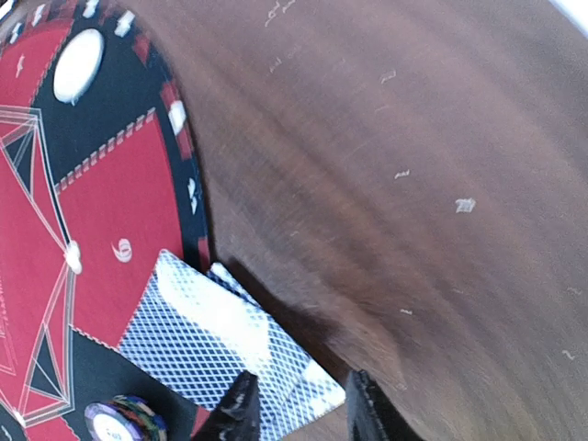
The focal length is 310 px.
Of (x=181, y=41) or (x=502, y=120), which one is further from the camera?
(x=181, y=41)

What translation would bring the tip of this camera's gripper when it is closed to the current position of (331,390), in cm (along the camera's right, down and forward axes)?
(1.3, 2.0, 3.0)

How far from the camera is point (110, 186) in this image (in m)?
0.149

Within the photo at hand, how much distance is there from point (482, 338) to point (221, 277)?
0.399 ft

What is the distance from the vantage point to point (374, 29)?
132mm

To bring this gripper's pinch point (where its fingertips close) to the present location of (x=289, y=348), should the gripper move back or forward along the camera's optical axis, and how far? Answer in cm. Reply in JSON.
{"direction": "forward", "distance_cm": 3.1}

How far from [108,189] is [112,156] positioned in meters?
0.018

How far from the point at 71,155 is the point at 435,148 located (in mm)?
203

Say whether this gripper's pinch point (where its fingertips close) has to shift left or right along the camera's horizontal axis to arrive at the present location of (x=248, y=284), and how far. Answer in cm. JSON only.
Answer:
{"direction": "left", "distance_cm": 2.4}

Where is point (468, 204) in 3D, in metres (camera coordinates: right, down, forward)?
(0.074, -0.006, 0.123)

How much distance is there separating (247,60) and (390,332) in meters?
0.145

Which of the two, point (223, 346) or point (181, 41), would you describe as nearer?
point (223, 346)

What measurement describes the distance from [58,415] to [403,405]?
242mm

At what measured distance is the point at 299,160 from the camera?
13.5 cm

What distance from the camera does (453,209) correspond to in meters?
0.124

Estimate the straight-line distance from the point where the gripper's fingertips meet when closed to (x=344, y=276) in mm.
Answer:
52

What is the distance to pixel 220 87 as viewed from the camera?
143 millimetres

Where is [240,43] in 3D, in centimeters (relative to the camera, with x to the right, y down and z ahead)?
(-3.0, -9.0, 14.3)

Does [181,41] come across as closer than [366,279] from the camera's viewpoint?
No

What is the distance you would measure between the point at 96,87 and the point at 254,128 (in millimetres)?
114

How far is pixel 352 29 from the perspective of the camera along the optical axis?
134 mm

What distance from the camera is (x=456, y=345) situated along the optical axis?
0.121m

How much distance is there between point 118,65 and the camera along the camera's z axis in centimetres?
15.3

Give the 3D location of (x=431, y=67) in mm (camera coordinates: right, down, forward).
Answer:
(63, -71, 127)

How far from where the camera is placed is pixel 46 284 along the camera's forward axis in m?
0.157
